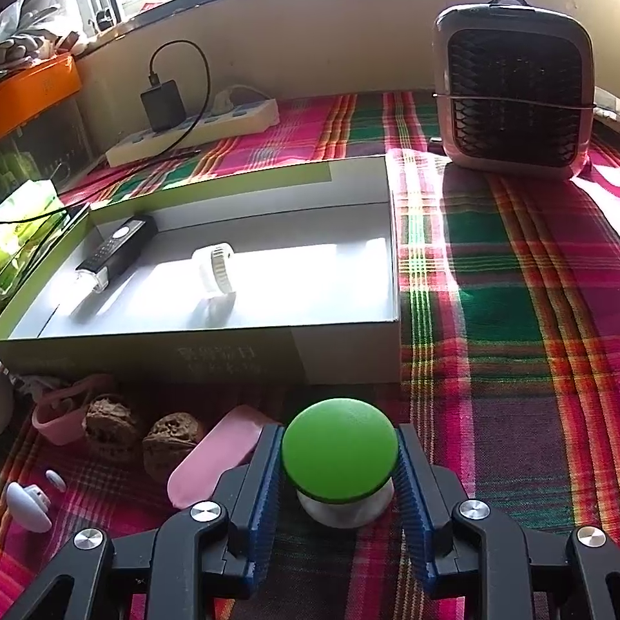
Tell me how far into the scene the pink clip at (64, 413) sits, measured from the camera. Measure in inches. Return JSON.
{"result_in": 6.2}
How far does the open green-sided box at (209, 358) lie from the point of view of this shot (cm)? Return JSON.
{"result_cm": 15.4}
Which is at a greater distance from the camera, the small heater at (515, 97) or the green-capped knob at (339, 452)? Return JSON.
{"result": "small heater"}
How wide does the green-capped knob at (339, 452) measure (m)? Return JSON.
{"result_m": 0.032}
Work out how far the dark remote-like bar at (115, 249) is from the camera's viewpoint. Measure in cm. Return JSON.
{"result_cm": 23.8}
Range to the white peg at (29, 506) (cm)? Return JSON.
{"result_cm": 11.8}
